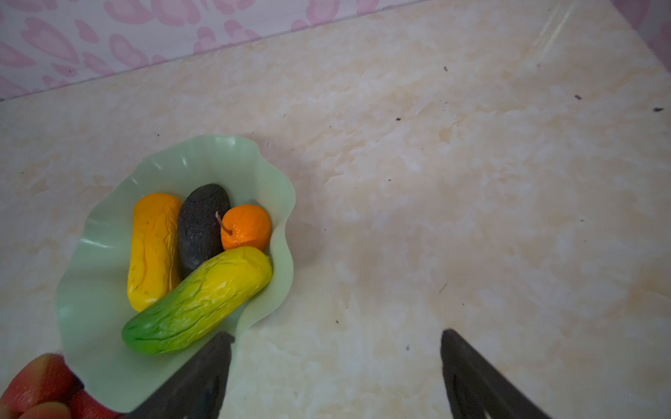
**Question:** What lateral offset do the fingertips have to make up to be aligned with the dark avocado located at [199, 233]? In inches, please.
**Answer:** left by 5.0 in

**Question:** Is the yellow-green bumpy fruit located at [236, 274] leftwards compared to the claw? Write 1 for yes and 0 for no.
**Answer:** 1

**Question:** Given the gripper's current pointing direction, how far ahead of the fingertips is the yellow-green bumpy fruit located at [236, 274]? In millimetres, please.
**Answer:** 89 mm

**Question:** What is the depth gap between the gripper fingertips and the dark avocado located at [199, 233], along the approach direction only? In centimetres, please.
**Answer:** 13.4 cm

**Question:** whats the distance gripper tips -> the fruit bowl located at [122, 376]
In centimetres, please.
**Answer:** 19.9 cm

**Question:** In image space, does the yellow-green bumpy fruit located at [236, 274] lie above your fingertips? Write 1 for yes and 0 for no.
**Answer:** 1

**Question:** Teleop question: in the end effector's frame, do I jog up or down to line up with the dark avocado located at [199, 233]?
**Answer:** down

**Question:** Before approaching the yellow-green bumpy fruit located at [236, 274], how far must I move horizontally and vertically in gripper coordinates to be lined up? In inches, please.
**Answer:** left by 3.0 in, then down by 1.7 in

